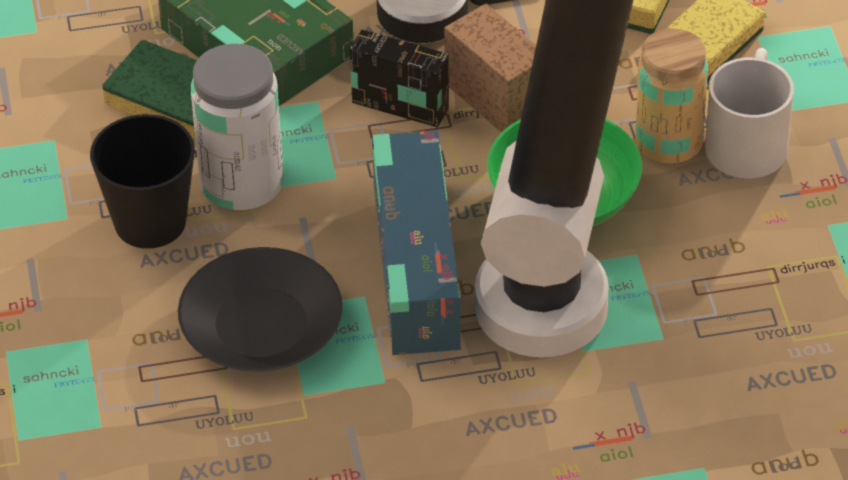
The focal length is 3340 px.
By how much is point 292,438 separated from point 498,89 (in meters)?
0.40

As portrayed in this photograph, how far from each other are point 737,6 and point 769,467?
523mm

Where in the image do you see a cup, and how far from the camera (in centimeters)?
(145,177), 295.7 centimeters

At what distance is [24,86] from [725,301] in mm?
683

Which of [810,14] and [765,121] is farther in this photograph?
[810,14]

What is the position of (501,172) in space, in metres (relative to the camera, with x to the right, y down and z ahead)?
(0.065, -0.056, 2.785)

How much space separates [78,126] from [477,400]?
0.48 meters

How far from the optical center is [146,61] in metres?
3.05

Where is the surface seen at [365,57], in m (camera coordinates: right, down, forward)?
(-0.052, -0.164, 2.996)

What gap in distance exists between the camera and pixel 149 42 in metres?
3.07

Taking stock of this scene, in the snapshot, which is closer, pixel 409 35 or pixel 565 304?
pixel 565 304

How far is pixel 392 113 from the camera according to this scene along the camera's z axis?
303.5cm

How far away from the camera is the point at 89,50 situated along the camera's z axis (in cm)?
310.0

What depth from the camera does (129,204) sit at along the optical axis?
9.440 ft

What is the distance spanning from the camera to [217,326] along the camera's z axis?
9.400ft

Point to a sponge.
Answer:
[721,28]

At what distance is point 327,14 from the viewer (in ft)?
10.03

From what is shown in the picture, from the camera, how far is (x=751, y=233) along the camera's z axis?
9.623 feet
